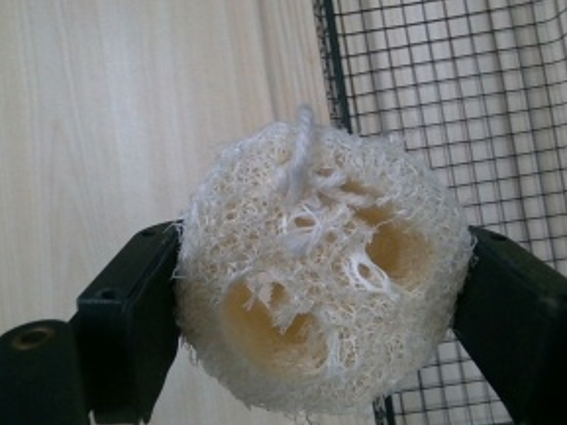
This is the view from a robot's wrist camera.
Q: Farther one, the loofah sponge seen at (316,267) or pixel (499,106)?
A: Pixel (499,106), I'd say.
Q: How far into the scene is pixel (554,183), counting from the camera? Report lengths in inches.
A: Estimated at 10.2 in.
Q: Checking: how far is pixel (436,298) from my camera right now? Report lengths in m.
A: Around 0.074 m.
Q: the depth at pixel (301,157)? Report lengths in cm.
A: About 6.7 cm from the camera.
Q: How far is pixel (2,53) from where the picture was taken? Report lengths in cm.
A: Its depth is about 27.5 cm.
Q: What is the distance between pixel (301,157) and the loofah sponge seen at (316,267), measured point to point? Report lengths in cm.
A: The distance is about 1.8 cm.
